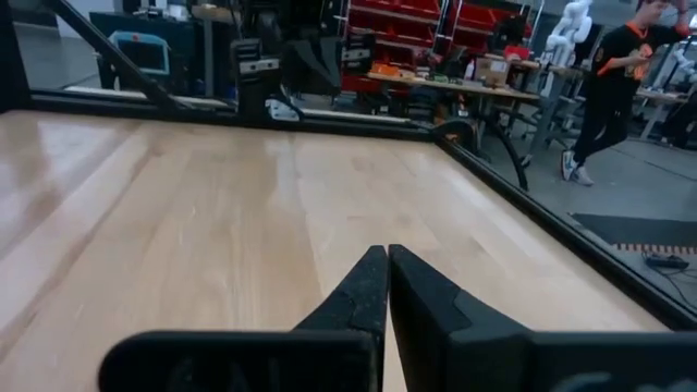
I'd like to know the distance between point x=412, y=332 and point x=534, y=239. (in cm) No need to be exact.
39
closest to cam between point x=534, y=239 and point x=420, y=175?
point x=534, y=239
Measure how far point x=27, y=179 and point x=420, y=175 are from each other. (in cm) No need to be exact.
48
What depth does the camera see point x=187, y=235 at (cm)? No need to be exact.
32
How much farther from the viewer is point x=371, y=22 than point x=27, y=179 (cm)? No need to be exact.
303
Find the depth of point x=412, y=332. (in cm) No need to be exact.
8
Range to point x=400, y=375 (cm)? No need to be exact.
22
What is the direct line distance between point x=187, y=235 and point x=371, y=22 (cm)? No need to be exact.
355
